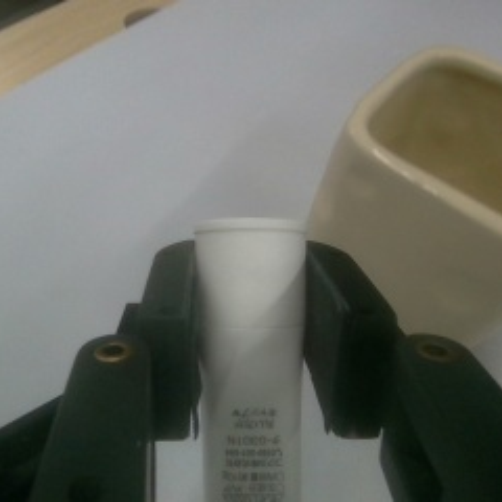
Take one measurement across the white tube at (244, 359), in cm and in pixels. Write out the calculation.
True span ~ 1.8 cm
Edge pixels: (206, 359), (302, 359)
Span in the image = 302 - 206 = 96 px
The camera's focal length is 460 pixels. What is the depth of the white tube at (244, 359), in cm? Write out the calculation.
Distance from the camera = focal length * true span / span in the image = 460 * 1.8 / 96 = 8.6 cm
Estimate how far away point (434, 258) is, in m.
0.14
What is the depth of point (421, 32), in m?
0.39
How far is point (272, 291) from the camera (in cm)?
8.4
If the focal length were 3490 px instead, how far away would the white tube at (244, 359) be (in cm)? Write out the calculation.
Distance from the camera = focal length * true span / span in the image = 3490 * 1.8 / 96 = 65.4 cm
